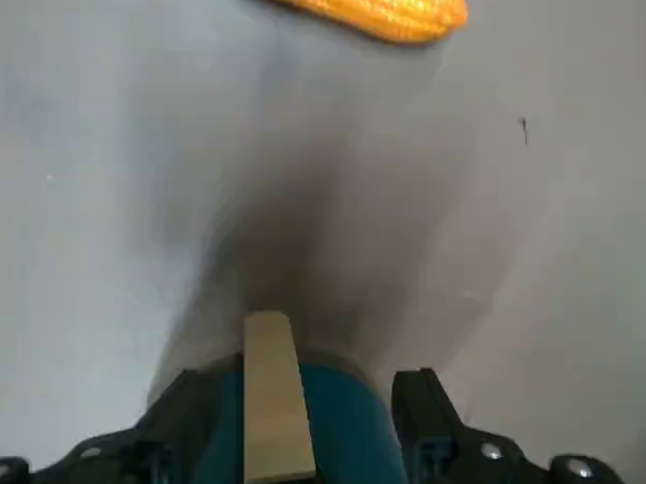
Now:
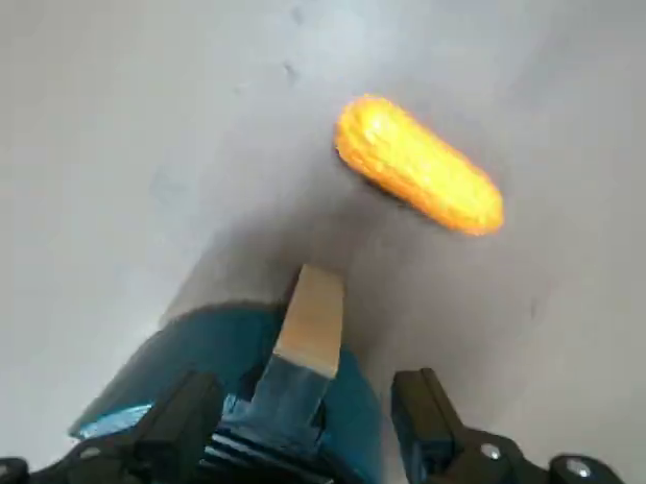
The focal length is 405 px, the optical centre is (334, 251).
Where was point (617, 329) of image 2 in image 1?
[619, 119]
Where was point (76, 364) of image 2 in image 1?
[35, 357]
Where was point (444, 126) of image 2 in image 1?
out of view
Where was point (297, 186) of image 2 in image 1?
[204, 49]
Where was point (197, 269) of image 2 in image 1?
[125, 199]
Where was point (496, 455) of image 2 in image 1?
on the gripper
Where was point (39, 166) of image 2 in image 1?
out of view
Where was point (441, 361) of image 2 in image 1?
[440, 217]
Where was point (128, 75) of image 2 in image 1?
out of view
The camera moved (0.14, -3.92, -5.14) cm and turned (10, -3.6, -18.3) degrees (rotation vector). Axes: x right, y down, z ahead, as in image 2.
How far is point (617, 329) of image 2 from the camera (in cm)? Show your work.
In image 1: (619, 119)
Lens distortion: small
Corrected for the turn = (619, 119) rotated by (-10, 3.6, 18.3) degrees = (669, 289)
Disparity in x = 669 − 617 = 52 px
Pixels from centre = 669 − 334 = 335 px
Depth = (focal length × move right − pixels from centre × move ahead) ÷ disparity = (405 × 0.14 − 335 × (-5.14)) ÷ 52 = (56.7 − (-1721.9)) ÷ 52 = 1778.6 ÷ 52 = 34.2 cm
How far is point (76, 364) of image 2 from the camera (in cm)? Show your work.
In image 1: (35, 357)
Lens distortion: small
Corrected for the turn = (35, 357) rotated by (-10, 3.6, 18.3) degrees = (33, 331)
Disparity in x = 33 − 76 = -43 px
Pixels from centre = 33 − 334 = -301 px
Depth = (focal length × move right − pixels from centre × move ahead) ÷ disparity = (405 × 0.14 − (-301) × (-5.14)) ÷ (-43) = (56.7 − 1547.14) ÷ (-43) = -1490.44 ÷ (-43) = 34.7 cm
